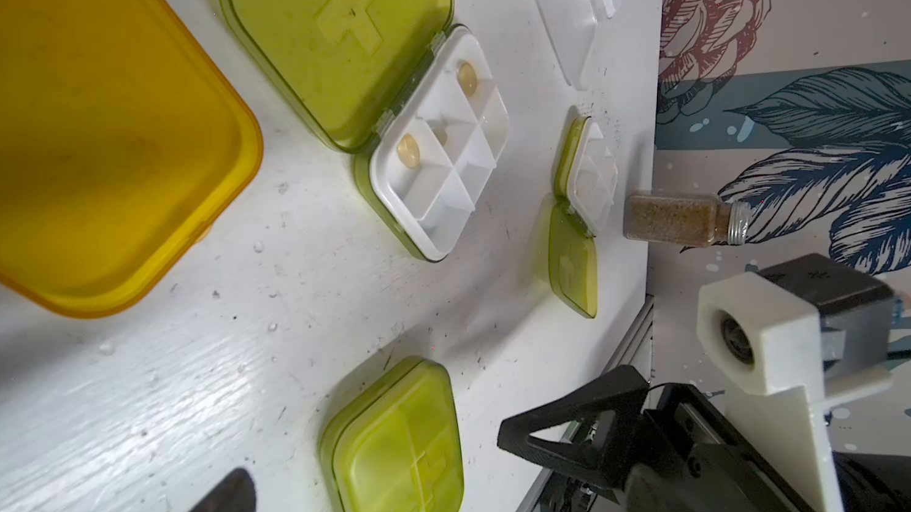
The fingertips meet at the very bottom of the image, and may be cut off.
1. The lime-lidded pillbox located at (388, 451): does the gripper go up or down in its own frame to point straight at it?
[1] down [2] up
1
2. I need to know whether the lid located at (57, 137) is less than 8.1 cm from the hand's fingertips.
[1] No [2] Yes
1
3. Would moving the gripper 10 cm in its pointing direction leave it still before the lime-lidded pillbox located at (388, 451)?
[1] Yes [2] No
2
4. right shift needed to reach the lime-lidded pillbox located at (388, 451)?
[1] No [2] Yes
1
